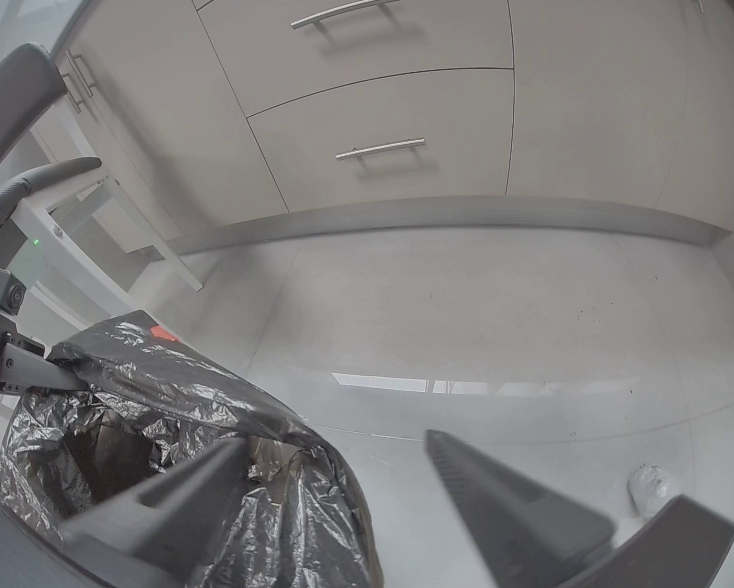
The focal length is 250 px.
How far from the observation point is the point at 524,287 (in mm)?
431

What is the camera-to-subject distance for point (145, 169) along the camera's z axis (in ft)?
1.446

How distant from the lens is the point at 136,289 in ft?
2.318

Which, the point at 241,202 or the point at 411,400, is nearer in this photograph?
the point at 411,400

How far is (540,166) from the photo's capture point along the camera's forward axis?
0.375m

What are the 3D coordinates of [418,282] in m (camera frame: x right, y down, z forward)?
(0.101, -0.024, 0.484)

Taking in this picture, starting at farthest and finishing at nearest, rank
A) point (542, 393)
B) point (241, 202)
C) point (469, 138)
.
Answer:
1. point (241, 202)
2. point (469, 138)
3. point (542, 393)

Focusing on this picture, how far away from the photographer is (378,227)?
0.617 meters

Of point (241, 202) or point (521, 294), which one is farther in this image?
point (241, 202)

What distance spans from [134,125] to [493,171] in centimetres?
76.8

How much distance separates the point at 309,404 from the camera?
359 mm

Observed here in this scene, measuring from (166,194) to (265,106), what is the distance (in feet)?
1.286

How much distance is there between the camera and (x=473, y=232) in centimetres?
55.1

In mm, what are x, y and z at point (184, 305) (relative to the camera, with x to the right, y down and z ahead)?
(-508, 25, 580)

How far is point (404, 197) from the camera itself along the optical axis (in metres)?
0.479

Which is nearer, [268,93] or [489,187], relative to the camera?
[268,93]

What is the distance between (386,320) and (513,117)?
0.404 metres

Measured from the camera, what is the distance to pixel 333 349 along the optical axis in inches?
16.47

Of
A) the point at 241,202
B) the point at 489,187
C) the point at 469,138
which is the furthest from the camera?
the point at 241,202

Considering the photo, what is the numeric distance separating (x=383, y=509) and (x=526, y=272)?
47.0cm

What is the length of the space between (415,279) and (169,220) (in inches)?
27.62

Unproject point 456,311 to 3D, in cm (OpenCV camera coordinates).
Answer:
(15.7, 2.9, 42.6)

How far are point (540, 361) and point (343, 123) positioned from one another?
0.496 metres
